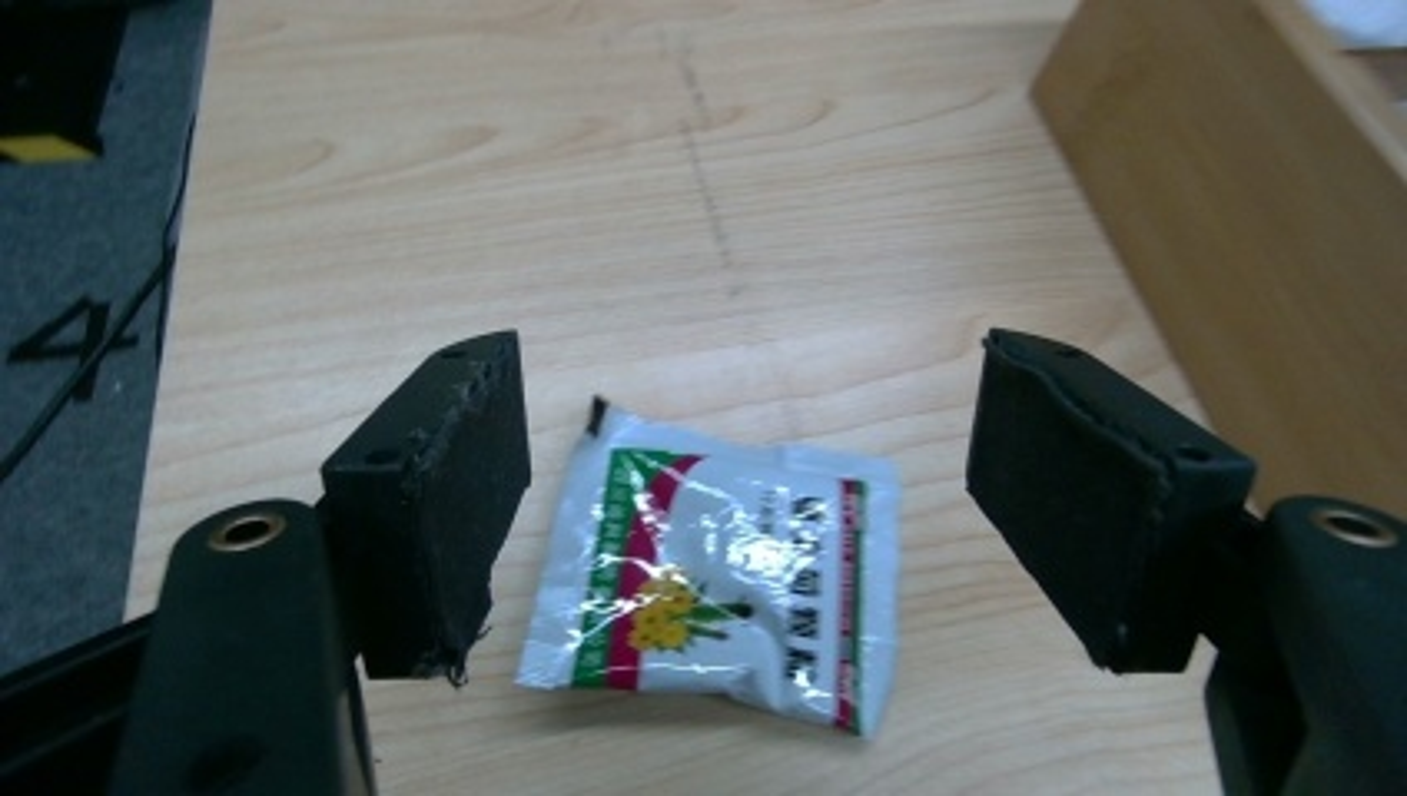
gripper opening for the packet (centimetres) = 8
